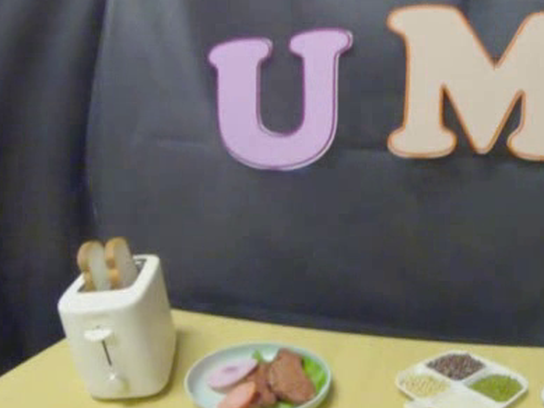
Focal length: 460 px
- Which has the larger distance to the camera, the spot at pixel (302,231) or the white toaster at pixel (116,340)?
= spot at pixel (302,231)
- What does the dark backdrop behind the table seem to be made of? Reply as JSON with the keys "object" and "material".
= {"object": "dark backdrop", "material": "fabric"}
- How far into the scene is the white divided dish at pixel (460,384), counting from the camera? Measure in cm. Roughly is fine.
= 57
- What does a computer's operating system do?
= It manages the computer's hardware and lets other programs run.
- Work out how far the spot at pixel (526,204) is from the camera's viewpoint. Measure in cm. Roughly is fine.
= 66
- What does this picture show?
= A yellow table holds a white toaster with bread, a plate of food and a divided dish, with large letters on a dark cloth behind them.
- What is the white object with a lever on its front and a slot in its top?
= A toaster
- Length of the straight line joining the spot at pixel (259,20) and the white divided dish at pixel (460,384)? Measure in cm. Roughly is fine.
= 79
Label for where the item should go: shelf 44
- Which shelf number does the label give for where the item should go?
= Shelf 44
